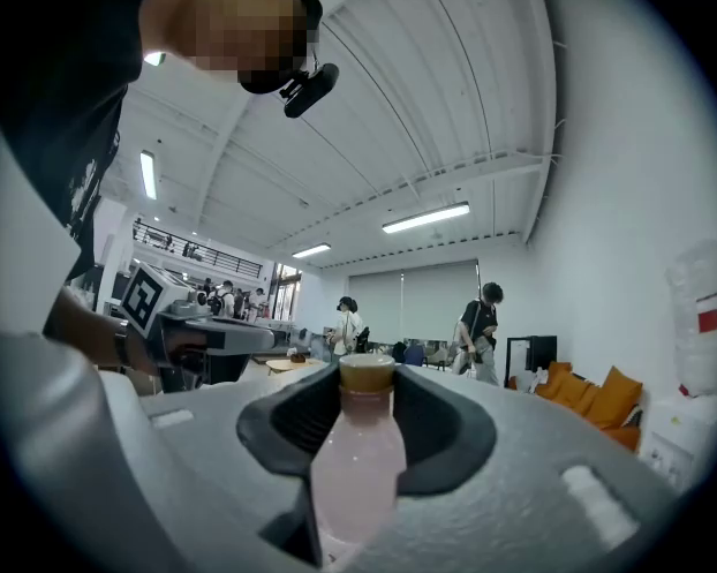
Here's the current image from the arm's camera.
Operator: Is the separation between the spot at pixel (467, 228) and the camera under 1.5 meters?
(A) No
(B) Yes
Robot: (A)
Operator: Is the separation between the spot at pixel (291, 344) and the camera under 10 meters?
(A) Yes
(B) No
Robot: (A)
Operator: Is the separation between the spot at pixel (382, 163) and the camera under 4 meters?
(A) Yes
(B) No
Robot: (A)
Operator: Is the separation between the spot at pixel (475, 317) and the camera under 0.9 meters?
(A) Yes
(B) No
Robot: (B)
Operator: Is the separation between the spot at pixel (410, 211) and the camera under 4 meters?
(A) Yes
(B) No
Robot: (A)
